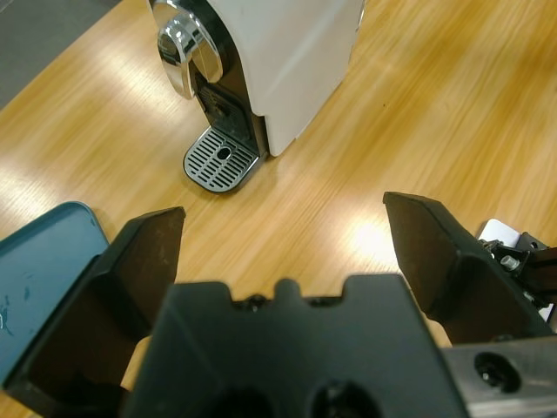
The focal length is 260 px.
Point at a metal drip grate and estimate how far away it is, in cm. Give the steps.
Pixel: (218, 163)
Endpoints: (193, 146), (242, 179)
Size in the image = √((242 - 193)² + (179 - 146)²) = 59 px
True size ≈ 8.1 cm
Depth = focal length · true size / size in the image = 260 · 8.1 / 59 = 35.7 cm
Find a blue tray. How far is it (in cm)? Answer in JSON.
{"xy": [43, 257], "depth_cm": 33.0}
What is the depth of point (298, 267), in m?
0.32
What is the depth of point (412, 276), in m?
0.10
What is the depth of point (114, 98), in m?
0.40
